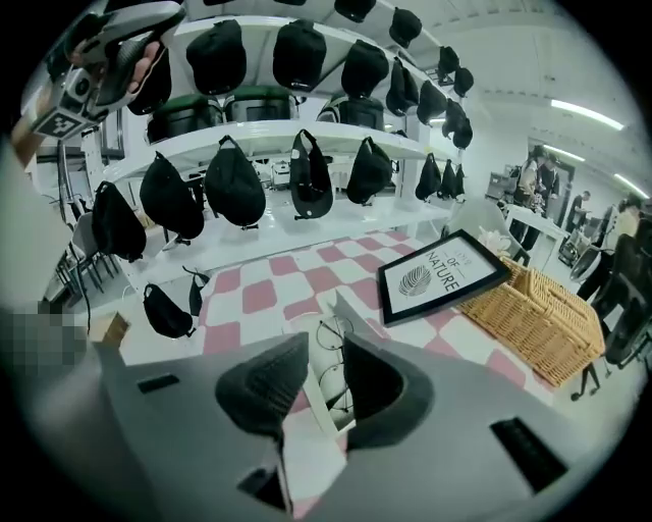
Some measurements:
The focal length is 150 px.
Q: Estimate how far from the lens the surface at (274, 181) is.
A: 175.3 inches.
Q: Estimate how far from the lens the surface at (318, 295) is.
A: 11.6 inches.
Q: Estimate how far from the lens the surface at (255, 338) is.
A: 8.3 inches.
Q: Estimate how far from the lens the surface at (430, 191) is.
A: 27.2 inches.
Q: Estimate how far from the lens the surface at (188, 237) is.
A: 14.6 inches.
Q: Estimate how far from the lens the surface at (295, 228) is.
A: 23.9 inches.
